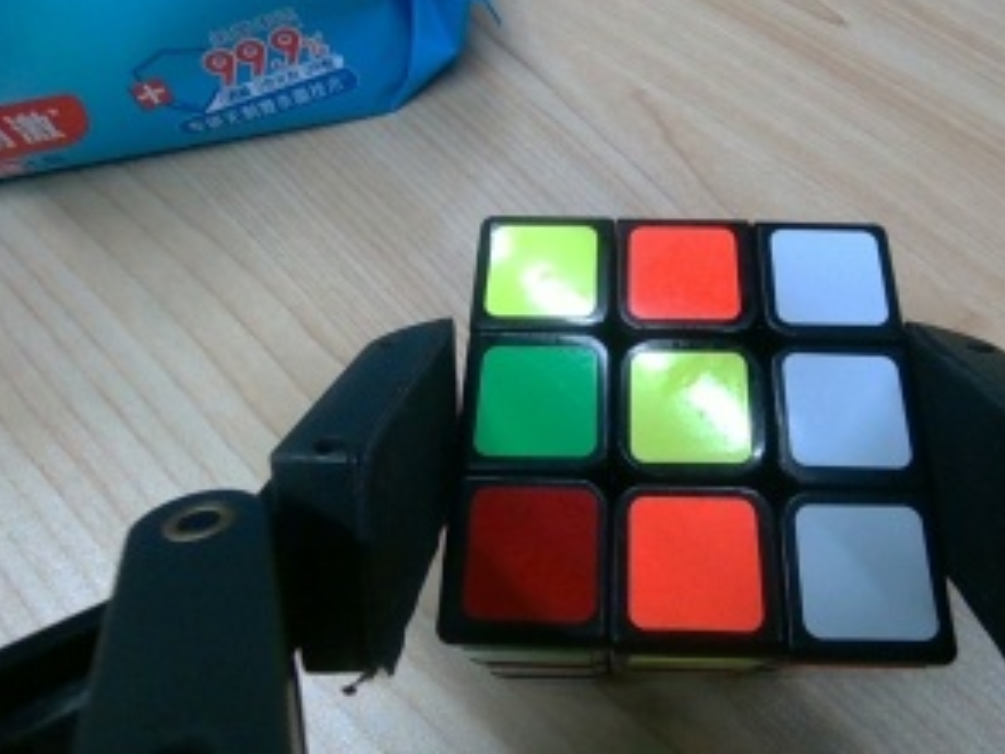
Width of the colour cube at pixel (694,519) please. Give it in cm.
About 5 cm

